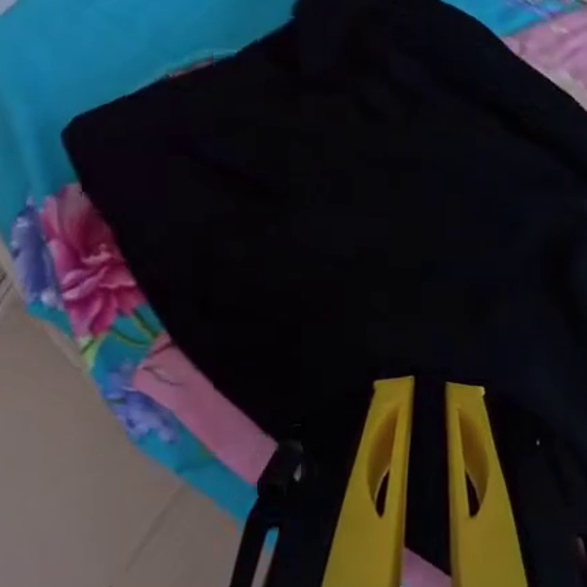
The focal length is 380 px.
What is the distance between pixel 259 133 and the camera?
0.245m

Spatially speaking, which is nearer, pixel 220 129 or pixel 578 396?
pixel 578 396

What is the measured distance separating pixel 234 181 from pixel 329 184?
0.056 m

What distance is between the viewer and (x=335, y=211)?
8.89 inches

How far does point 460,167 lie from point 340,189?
0.084m

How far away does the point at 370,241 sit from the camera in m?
0.221

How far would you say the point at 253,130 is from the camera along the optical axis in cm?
24.6

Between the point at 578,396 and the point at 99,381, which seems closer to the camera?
the point at 578,396

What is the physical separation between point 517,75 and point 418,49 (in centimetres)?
8.5

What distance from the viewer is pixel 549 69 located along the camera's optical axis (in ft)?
1.033

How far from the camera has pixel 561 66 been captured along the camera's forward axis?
12.53 inches

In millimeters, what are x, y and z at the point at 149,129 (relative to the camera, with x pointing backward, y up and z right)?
(-255, 111, -102)

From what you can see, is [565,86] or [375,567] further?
[565,86]

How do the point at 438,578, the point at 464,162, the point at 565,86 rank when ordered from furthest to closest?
the point at 565,86
the point at 464,162
the point at 438,578

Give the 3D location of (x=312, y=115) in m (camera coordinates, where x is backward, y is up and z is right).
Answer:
(-0.250, 0.117, 0.006)

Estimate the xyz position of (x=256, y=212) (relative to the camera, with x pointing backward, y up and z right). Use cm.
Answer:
(-22.9, 4.6, -2.3)

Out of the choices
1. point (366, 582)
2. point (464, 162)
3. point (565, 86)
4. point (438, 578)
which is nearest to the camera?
point (366, 582)

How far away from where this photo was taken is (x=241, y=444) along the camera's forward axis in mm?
220

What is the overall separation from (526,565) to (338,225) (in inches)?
7.75

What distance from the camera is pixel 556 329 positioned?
0.201 m

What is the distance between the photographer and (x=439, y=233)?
222 millimetres

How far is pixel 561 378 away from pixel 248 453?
0.657 feet

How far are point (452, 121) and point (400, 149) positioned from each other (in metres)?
0.056
